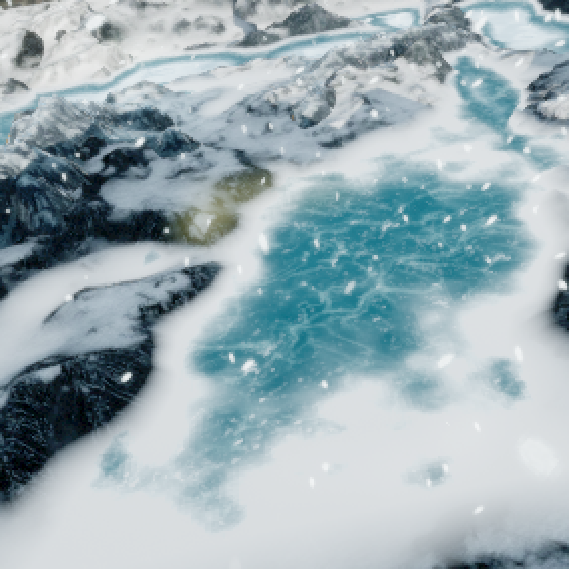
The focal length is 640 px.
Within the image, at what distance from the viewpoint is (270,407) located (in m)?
5.51

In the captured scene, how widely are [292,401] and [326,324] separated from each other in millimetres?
1102

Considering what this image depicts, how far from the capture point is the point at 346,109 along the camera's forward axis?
10152 mm

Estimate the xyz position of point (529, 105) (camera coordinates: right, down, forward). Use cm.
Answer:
(357, -257, 925)

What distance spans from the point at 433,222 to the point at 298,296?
2.03 m

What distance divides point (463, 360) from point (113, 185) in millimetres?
5274

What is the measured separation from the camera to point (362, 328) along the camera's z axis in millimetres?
6175

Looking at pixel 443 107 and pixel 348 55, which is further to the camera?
pixel 348 55

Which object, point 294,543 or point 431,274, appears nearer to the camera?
point 294,543

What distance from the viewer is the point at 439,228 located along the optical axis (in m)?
7.54

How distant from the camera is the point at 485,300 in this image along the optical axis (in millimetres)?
6054

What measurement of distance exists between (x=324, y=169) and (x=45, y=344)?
4.39 meters

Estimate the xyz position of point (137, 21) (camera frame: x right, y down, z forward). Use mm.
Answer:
(-3685, -6661, 16940)

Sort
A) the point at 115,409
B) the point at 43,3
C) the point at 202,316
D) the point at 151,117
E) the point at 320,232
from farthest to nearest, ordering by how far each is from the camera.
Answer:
the point at 43,3, the point at 151,117, the point at 320,232, the point at 202,316, the point at 115,409

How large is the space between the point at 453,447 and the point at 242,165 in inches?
204

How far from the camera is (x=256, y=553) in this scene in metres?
4.13

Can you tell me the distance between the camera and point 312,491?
178 inches

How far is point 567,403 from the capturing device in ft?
15.3

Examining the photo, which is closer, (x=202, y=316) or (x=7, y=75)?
(x=202, y=316)

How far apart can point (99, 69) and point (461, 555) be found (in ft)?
46.9

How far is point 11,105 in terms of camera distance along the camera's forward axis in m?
14.3

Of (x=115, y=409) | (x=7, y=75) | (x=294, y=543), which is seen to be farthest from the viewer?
(x=7, y=75)

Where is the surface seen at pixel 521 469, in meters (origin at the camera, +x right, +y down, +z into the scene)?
(1.66, 1.30, 4.35)
